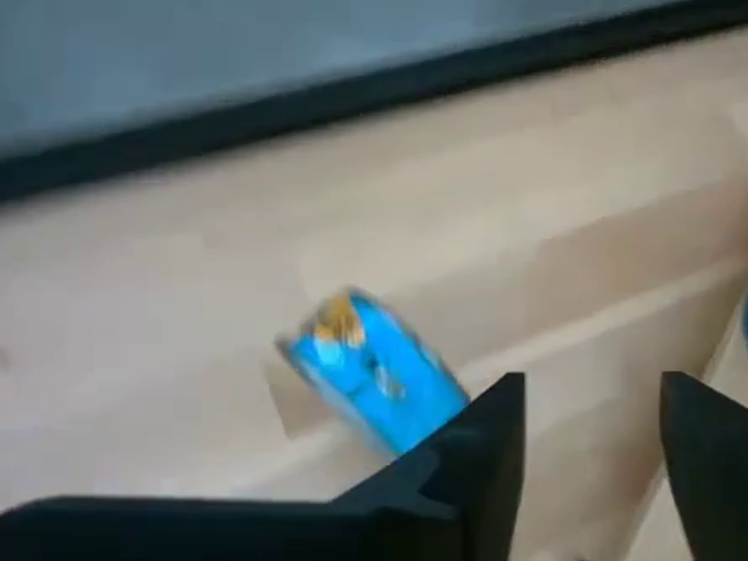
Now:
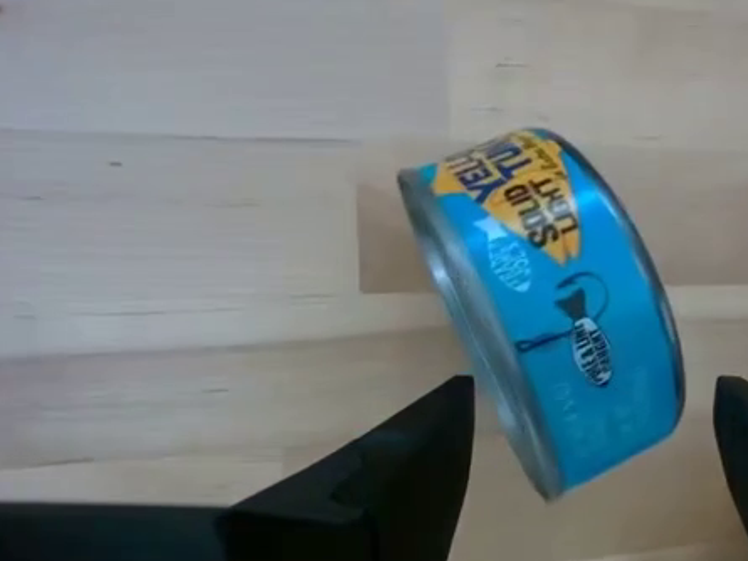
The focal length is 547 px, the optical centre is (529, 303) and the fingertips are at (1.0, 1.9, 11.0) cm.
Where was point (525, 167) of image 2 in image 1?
[331, 310]
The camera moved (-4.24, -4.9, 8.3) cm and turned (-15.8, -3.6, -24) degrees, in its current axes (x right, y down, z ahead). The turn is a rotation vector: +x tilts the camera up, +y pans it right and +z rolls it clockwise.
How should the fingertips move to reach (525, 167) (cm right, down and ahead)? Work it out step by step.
In image 1: (331, 310)
Lens distortion: small
Without the rotation = (331, 310) rotated by (15.8, 3.6, 24) degrees = (405, 83)
Shift in x = 405 − 525 = -120 px
Pixels from centre = 405 − 529 = -124 px
Depth = (focal length × move right − pixels from centre × move ahead) ÷ shift = (547 × (-4.24) − (-124) × 8.3) ÷ (-120) = (-2319.28 − (-1029.2)) ÷ (-120) = -1290.08 ÷ (-120) = 10.8 cm
Right of the camera = (x − centre x) × depth ÷ focal length = (525 − 529) × 10.8 ÷ 547 = -0.1 cm
Down from the camera = (y − centre y) × depth ÷ focal length = (167 − 303) × 10.8 ÷ 547 = -2.7 cm
Offset = (right, down, depth) − fingertips = (-0.1, -2.7, 10.8) − (1.0, 1.9, 11.0) = (-1.1, -4.6, -0.2) cm
Is that point where the fingertips would close? no
